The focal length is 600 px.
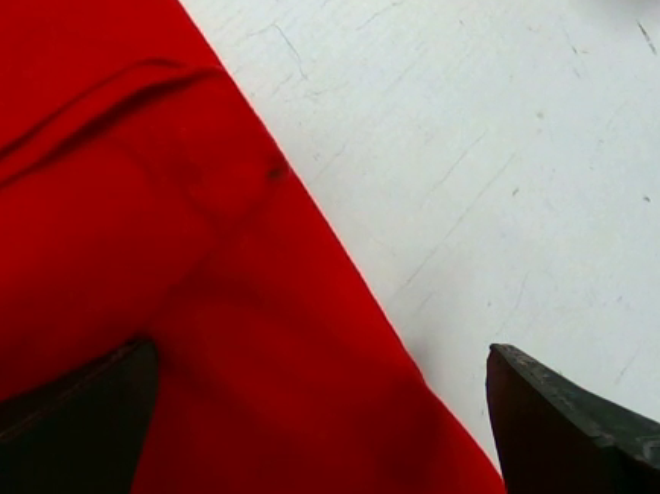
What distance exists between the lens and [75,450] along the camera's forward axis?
4.16 inches

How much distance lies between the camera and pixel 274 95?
0.173 m

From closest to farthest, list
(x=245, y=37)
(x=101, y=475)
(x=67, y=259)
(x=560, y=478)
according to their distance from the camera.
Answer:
(x=560, y=478)
(x=101, y=475)
(x=67, y=259)
(x=245, y=37)

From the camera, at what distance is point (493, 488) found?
187mm

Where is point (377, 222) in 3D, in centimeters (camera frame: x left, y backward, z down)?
(-1.5, -18.4, -0.7)

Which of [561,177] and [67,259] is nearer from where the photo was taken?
[67,259]

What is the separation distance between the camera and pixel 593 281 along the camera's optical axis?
0.221 m

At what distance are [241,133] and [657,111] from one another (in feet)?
0.579

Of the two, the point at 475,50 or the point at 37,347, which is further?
the point at 475,50

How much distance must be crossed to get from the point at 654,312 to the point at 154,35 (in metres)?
0.208

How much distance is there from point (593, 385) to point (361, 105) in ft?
0.441

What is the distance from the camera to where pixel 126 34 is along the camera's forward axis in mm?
152

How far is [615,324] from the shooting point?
0.225 meters

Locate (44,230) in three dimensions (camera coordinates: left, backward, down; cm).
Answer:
(6.6, -13.8, -0.4)

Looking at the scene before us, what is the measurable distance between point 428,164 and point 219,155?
0.068 meters

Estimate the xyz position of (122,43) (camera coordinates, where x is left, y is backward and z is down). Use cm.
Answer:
(5.1, -15.2, -5.0)

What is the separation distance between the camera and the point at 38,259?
0.137m

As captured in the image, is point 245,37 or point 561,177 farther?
point 561,177

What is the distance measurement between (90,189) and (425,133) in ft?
0.339

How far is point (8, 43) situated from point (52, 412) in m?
0.090

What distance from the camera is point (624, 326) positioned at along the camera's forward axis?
0.744ft

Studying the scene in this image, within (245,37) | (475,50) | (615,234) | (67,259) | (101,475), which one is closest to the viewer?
(101,475)

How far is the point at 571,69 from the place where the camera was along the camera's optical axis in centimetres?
22.3
